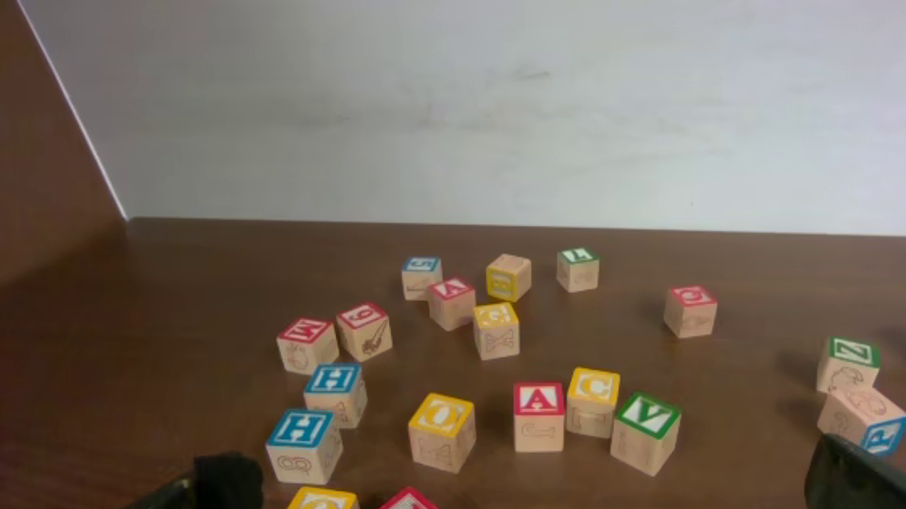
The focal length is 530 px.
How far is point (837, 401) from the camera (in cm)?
31.9
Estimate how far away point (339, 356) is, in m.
0.408
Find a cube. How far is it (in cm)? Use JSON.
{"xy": [302, 445], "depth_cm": 28.7}
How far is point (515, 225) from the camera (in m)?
0.630
